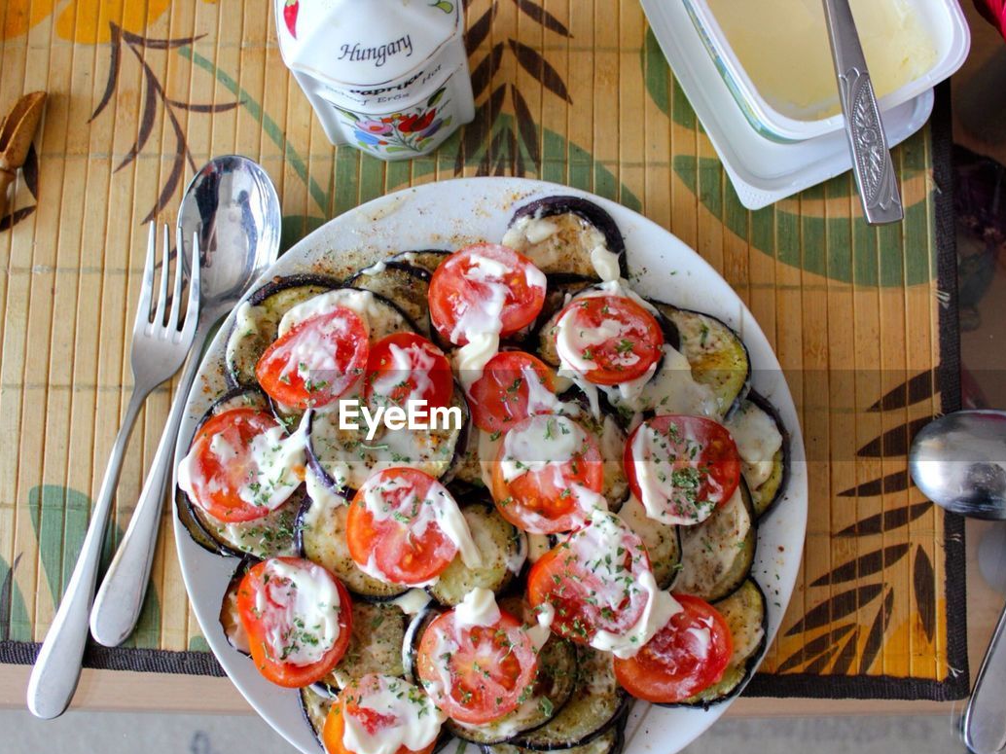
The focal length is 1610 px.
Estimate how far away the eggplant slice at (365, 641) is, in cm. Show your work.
Opposite edges: (358, 601), (358, 678)
Physical size across the view ≈ 2.9 cm
Apparent size = 678 - 601 = 77 px
Distance = focal length × physical size / apparent size = 1610 × 2.9 / 77 = 60.6 cm
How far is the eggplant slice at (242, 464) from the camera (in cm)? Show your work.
Opposite edges: (246, 390), (246, 557)
Physical size across the view ≈ 6.4 cm
Apparent size = 557 - 390 = 167 px
Distance = focal length × physical size / apparent size = 1610 × 6.4 / 167 = 61.7 cm
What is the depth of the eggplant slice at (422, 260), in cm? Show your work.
Opposite edges: (388, 259), (442, 262)
Physical size across the view ≈ 2.1 cm
Apparent size = √((442 - 388)² + (262 - 259)²) = 54 px
Distance = focal length × physical size / apparent size = 1610 × 2.1 / 54 = 62.6 cm
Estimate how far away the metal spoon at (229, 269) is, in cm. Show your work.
Opposite edges: (229, 155), (121, 644)
Physical size across the view ≈ 20.1 cm
Apparent size = √((229 - 121)² + (644 - 155)²) = 501 px
Distance = focal length × physical size / apparent size = 1610 × 20.1 / 501 = 64.6 cm
